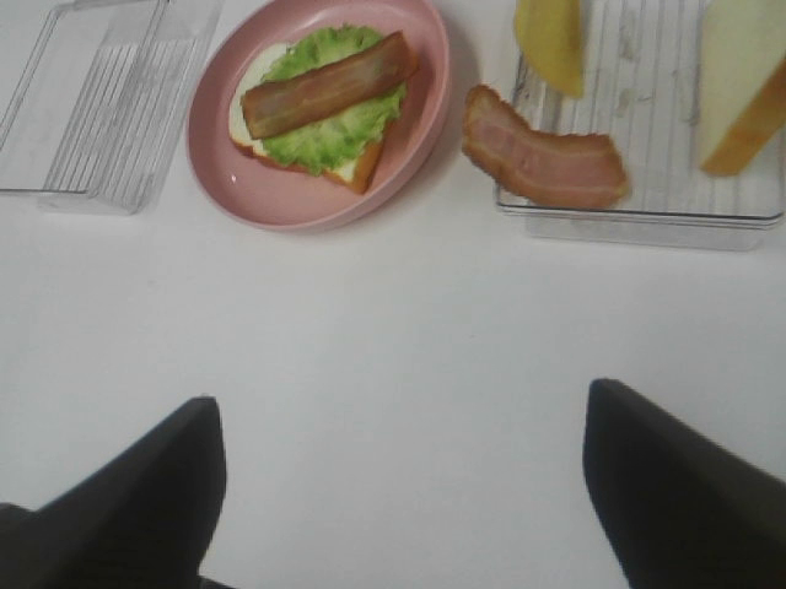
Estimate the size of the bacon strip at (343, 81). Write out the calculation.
Real span ≈ 12.7 cm
Edge pixels: (244, 119), (415, 54)
Span in the image = √((415 - 244)² + (119 - 54)²) = 183 px
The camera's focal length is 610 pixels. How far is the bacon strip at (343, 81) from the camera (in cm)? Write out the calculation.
Distance = focal length × real span / span in the image = 610 × 12.7 / 183 = 42.3 cm
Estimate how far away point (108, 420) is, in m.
0.430
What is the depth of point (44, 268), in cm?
50.9
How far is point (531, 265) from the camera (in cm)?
35.6
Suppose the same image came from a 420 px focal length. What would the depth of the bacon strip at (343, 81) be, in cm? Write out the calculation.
Distance = focal length × real span / span in the image = 420 × 12.7 / 183 = 29.1 cm
